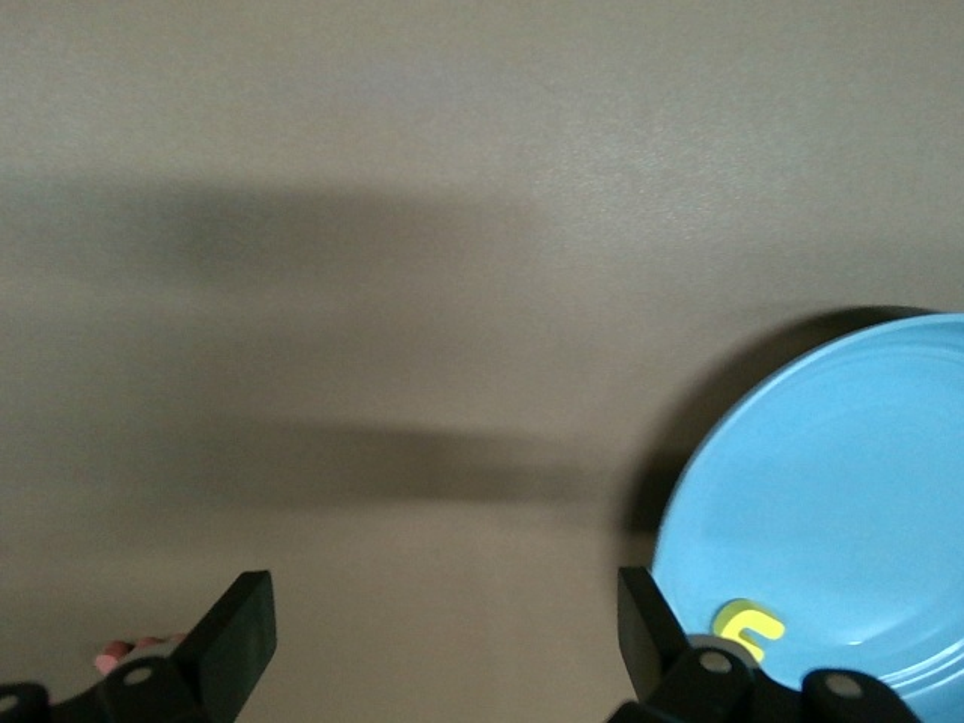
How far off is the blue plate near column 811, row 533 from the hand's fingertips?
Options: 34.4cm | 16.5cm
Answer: 16.5cm
